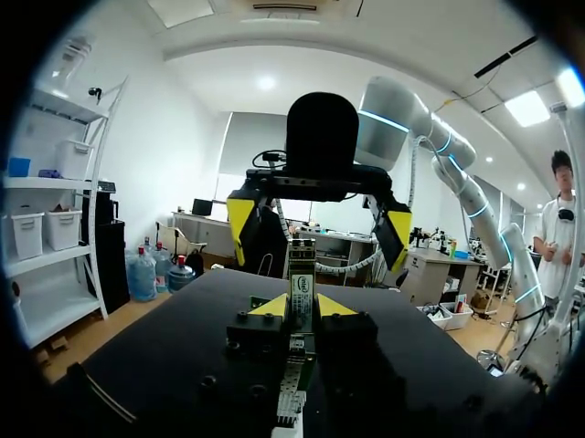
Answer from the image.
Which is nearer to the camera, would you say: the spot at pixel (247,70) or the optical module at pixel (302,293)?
optical module at pixel (302,293)
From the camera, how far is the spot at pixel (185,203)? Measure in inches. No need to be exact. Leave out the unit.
103
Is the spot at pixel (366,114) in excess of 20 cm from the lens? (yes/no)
yes
